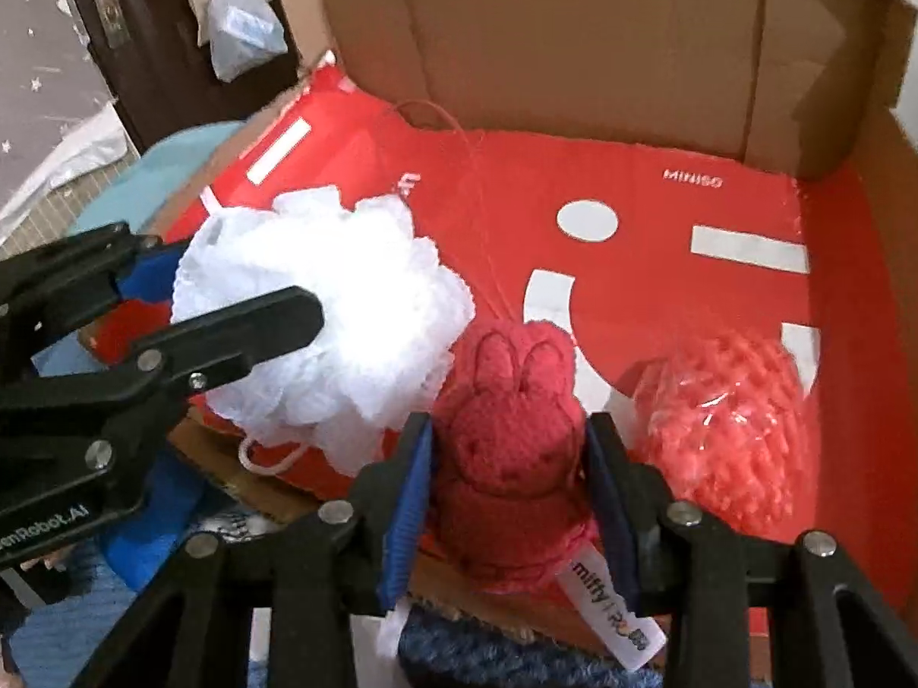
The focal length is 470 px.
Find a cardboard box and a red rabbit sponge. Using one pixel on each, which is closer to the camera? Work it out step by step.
Cardboard box: at (770, 60), depth ≈ 19.5 cm
Red rabbit sponge: at (508, 499), depth ≈ 10.1 cm
Comparison: 10.1 < 19.5
Closer: red rabbit sponge
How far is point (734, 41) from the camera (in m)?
0.20
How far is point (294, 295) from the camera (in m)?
0.11
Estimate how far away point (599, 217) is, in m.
0.24
